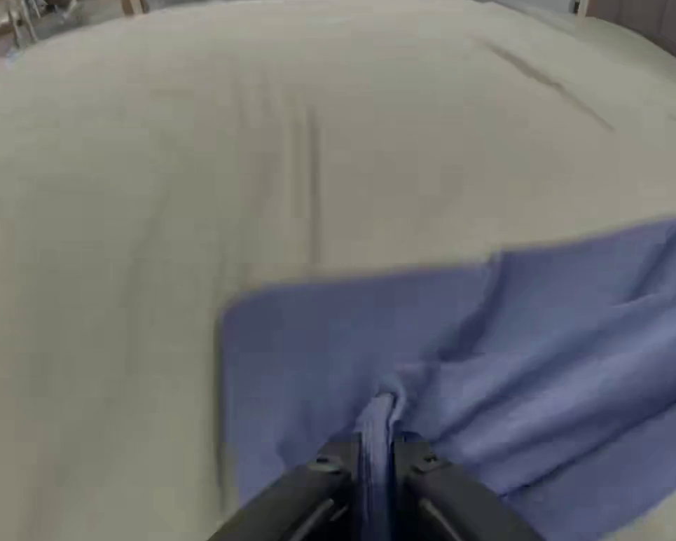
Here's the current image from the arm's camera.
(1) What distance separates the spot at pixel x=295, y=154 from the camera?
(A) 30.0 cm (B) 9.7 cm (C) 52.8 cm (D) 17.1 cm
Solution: (A) 30.0 cm
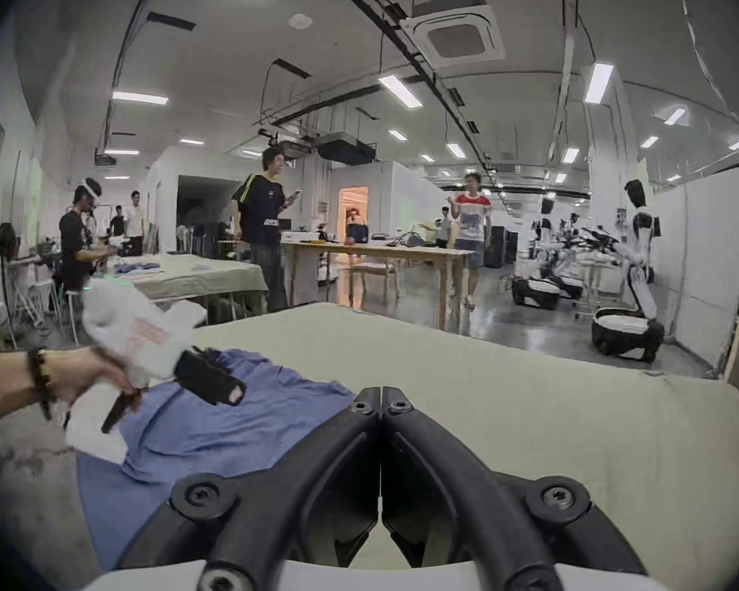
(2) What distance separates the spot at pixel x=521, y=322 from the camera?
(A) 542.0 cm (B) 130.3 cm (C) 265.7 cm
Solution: (C) 265.7 cm
